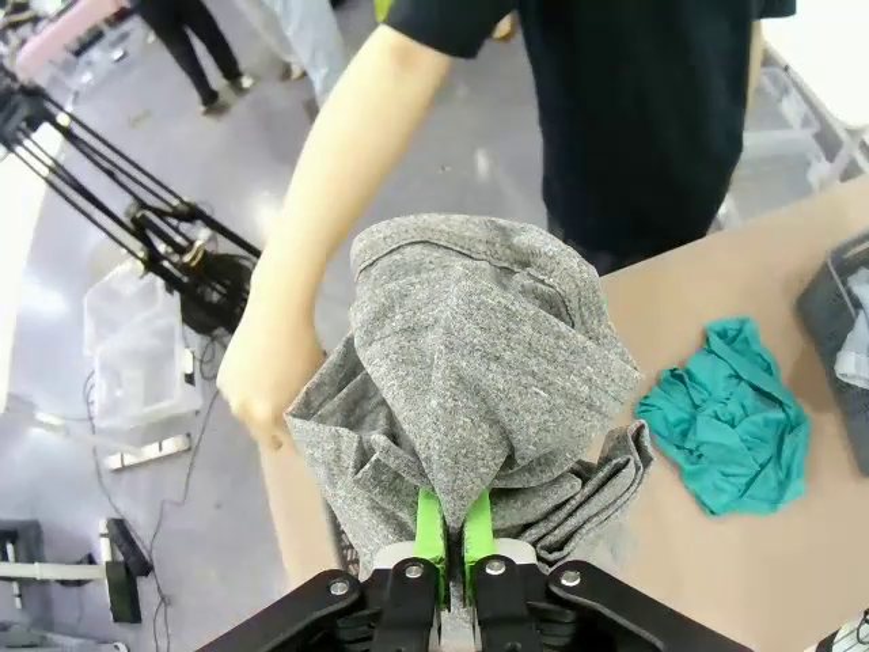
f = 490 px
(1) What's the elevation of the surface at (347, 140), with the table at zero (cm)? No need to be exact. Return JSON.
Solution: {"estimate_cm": 34}
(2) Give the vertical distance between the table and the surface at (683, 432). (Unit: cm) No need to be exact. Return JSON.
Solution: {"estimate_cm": 4}
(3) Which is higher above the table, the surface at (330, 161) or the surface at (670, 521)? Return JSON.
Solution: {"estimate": "surface at (330, 161)"}
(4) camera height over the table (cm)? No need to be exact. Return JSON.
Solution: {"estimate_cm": 61}
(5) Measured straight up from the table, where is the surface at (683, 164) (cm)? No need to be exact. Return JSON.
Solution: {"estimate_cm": 12}
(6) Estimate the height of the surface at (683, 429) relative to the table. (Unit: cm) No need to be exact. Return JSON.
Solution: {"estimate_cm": 4}
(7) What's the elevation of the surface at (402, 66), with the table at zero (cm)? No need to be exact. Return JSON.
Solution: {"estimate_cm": 36}
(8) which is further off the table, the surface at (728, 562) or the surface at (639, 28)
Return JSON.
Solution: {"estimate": "surface at (639, 28)"}
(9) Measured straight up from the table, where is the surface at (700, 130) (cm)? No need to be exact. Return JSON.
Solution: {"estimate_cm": 17}
